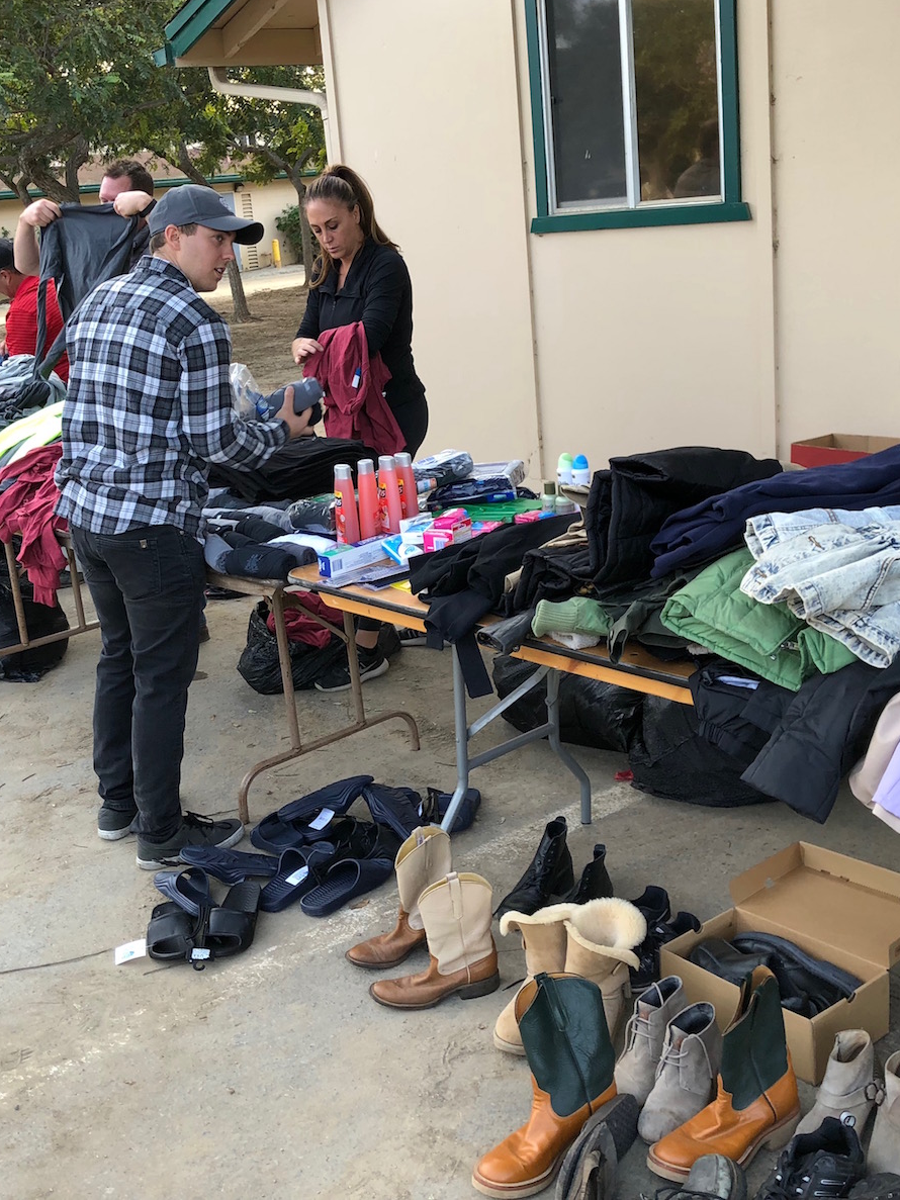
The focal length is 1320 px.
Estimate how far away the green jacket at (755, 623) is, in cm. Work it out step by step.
Opposite edges: (688, 581), (797, 690)
True size ≈ 31.5 cm
Apparent size = √((797 - 688)² + (690 - 581)²) = 154 px
Distance = focal length · true size / apparent size = 1320 · 31.5 / 154 = 270.0 cm
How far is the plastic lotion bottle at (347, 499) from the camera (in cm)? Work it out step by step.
Opposite edges: (341, 463), (350, 544)
True size ≈ 23.9 cm
Apparent size = √((350 - 341)² + (544 - 463)²) = 81 px
Distance = focal length · true size / apparent size = 1320 · 23.9 / 81 = 389.5 cm
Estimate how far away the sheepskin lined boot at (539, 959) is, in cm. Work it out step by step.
Opposite edges: (557, 903), (518, 1055)
True size ≈ 34.8 cm
Apparent size = √((557 - 518)² + (1055 - 903)²) = 157 px
Distance = focal length · true size / apparent size = 1320 · 34.8 / 157 = 292.6 cm
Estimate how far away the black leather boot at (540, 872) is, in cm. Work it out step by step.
Opposite edges: (558, 817), (497, 918)
True size ≈ 30.9 cm
Apparent size = √((558 - 497)² + (918 - 817)²) = 118 px
Distance = focal length · true size / apparent size = 1320 · 30.9 / 118 = 345.7 cm
